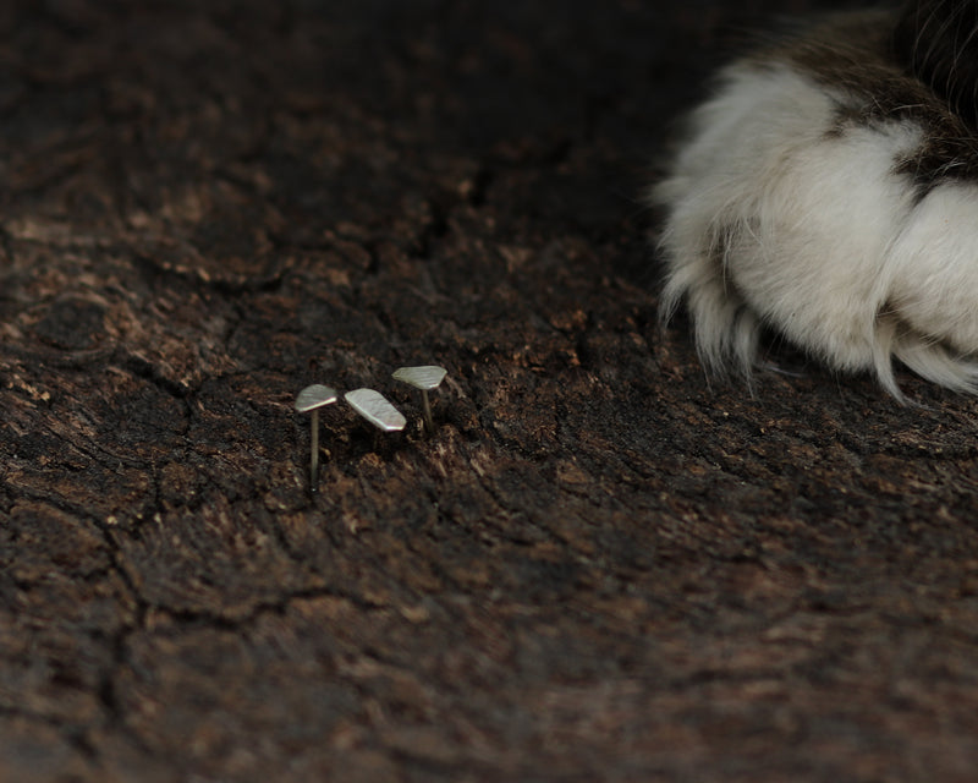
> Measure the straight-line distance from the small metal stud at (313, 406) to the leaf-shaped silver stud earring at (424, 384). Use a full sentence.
The small metal stud at (313, 406) and the leaf-shaped silver stud earring at (424, 384) are 1.2 centimetres apart.
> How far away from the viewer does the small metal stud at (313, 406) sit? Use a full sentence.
The range from the camera to the small metal stud at (313, 406) is 15.0 centimetres.
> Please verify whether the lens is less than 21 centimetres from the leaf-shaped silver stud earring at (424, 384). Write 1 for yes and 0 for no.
1
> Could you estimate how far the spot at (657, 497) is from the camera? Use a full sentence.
The spot at (657, 497) sits 14.8 centimetres from the camera.
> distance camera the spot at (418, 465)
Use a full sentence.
The spot at (418, 465) is at a depth of 15.3 centimetres.
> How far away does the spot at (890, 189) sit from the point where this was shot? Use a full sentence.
The distance from the camera to the spot at (890, 189) comes out to 15.8 centimetres.
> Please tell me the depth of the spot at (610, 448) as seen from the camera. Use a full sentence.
The distance between the lens and the spot at (610, 448) is 15.4 centimetres.
